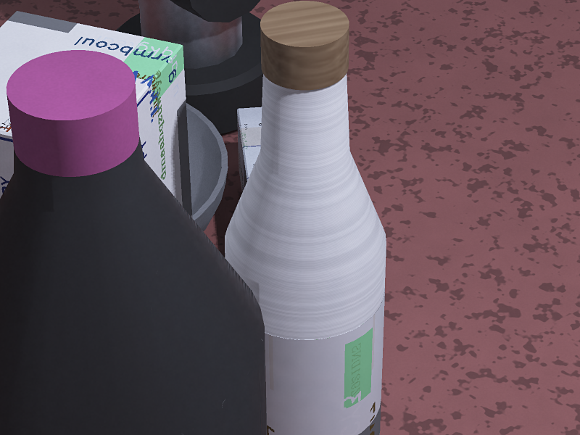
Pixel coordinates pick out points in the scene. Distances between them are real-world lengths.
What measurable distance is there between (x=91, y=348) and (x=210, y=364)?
32 millimetres

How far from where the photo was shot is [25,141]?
1.281ft

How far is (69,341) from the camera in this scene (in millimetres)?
403

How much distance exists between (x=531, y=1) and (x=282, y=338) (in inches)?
18.60

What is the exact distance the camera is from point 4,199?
41.1 centimetres

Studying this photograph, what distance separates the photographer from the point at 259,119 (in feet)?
2.821

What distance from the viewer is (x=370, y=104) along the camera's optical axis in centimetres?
94.2

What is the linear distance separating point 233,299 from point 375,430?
0.251 metres

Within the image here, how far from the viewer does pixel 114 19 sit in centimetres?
101.6

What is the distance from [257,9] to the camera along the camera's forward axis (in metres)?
1.024

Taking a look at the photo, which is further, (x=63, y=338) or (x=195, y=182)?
(x=195, y=182)

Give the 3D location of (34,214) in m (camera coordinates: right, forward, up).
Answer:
(-0.061, 0.400, 0.001)

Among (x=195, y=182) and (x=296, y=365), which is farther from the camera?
(x=195, y=182)

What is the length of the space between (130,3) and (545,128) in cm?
27.3

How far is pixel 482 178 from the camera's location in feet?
2.906

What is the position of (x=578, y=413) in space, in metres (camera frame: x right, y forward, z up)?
(0.128, 0.747, -0.087)

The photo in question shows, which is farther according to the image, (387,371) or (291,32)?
(387,371)

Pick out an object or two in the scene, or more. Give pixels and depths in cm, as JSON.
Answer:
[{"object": "bottle", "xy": [312, 234], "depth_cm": 59.5}]
